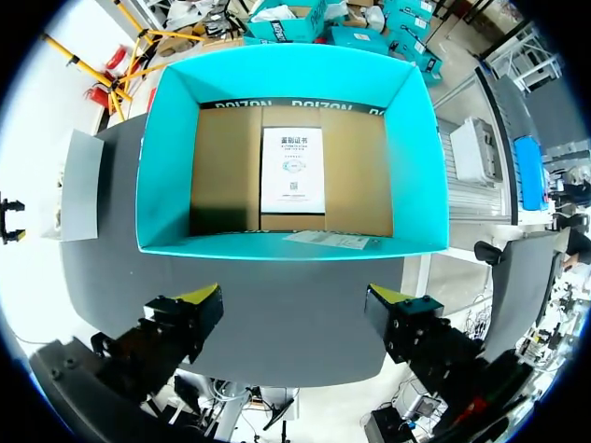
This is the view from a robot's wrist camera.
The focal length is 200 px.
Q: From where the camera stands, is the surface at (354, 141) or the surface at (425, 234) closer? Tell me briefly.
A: It's the surface at (425, 234).
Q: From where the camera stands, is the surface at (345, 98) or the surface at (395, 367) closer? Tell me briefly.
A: It's the surface at (345, 98).
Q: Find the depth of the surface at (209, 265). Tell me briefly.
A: The depth is 0.349 m.
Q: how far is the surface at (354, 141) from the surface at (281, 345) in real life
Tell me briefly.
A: Close to 0.439 m.
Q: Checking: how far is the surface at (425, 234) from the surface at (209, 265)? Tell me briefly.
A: About 0.380 m.
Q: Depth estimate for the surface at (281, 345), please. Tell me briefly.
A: 0.355 m, roughly.
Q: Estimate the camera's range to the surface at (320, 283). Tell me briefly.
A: Looks like 0.352 m.
